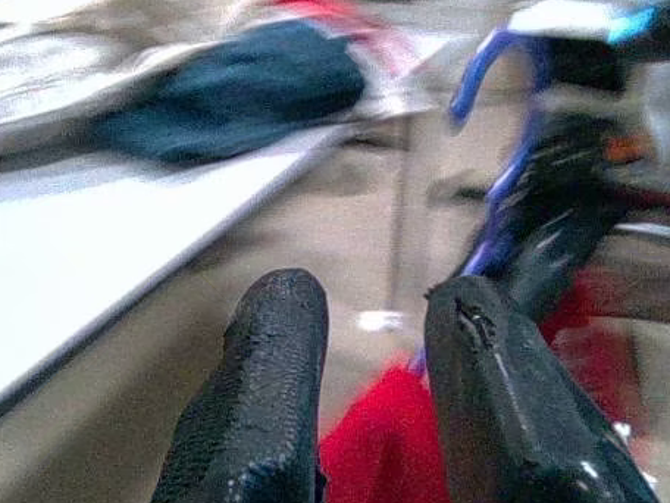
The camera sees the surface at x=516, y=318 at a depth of 0.079 metres.
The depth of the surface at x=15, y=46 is 0.579 metres.
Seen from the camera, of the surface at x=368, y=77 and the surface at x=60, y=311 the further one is the surface at x=368, y=77.
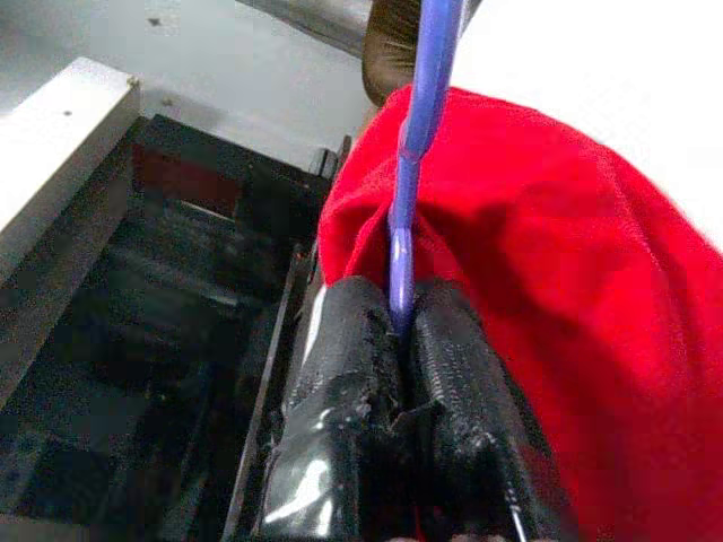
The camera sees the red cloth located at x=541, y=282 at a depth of 0.119 metres.
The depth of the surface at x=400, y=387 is 0.067 metres.
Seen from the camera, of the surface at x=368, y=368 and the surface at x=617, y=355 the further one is the surface at x=617, y=355.
